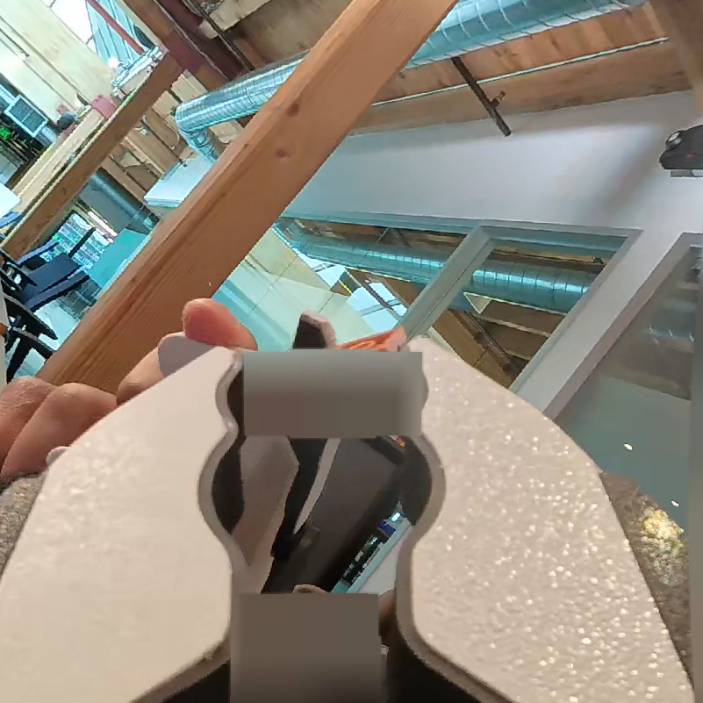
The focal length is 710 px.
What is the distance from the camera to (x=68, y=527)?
83mm

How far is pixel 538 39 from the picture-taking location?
390.3 centimetres

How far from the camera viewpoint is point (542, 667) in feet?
0.222

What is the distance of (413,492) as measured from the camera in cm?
10.8

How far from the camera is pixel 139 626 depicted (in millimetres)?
70

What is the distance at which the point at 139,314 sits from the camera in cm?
173.7

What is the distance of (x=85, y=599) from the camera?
7.3 cm

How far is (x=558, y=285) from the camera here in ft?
13.147

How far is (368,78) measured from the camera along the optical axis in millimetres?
1896
